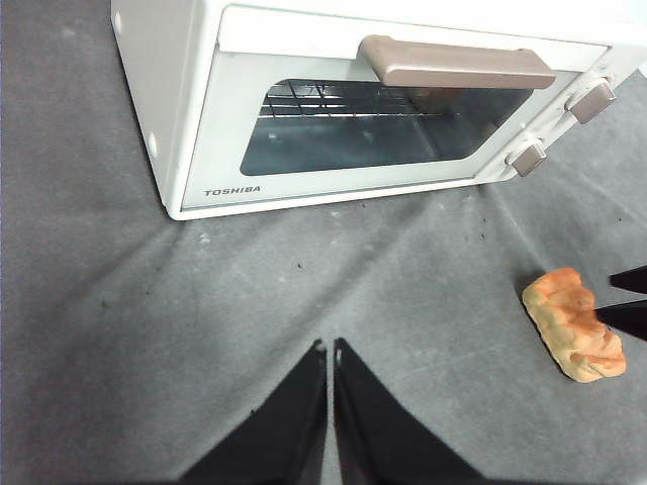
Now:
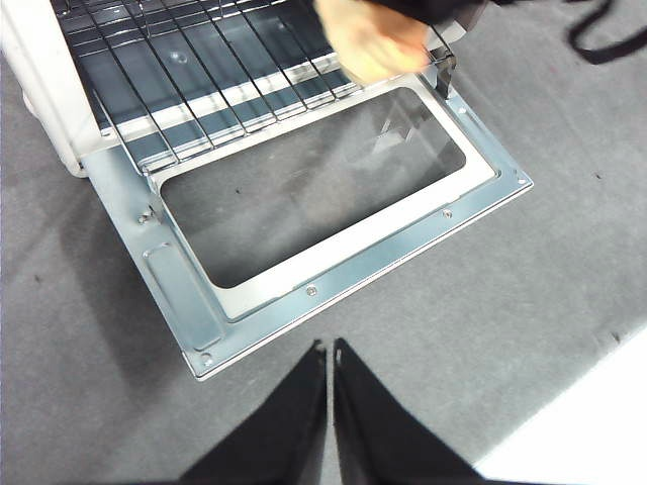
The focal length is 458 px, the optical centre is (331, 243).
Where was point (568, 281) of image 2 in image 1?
[581, 423]
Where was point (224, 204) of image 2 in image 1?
[286, 275]
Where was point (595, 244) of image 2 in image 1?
[606, 393]
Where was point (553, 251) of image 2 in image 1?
[569, 391]
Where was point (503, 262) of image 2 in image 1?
[526, 391]
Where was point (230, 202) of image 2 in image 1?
[292, 275]
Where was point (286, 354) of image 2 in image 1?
hidden
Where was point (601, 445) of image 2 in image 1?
out of view
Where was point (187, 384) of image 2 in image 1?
hidden
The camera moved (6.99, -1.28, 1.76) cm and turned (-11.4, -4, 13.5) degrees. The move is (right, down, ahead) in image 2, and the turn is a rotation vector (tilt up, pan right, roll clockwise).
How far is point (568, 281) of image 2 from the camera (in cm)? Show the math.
Same point in image 1: (581, 423)
Lens distortion: small
With the camera's turn undone = (581, 423) rotated by (11.4, 4, -13.5) degrees = (637, 265)
Parallax in x = 637 - 568 = 69 px
Pixels from centre = 637 - 331 = 306 px
Depth = (focal length × move right - pixels from centre × move ahead) / parallax = (458 × 6.99 - 306 × 1.76) / 69 = (3201.42 - 538.56) / 69 = 2662.86 / 69 = 38.6 cm
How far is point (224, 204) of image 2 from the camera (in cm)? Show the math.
Same point in image 1: (286, 275)
Lens distortion: small
With the camera's turn undone = (286, 275) rotated by (11.4, 4, -13.5) degrees = (316, 190)
Parallax in x = 316 - 224 = 92 px
Pixels from centre = 316 - 331 = -15 px
Depth = (focal length × move right - pixels from centre × move ahead) / parallax = (458 × 6.99 - (-15) × 1.76) / 92 = (3201.42 - (-26.4)) / 92 = 3227.82 / 92 = 35.1 cm
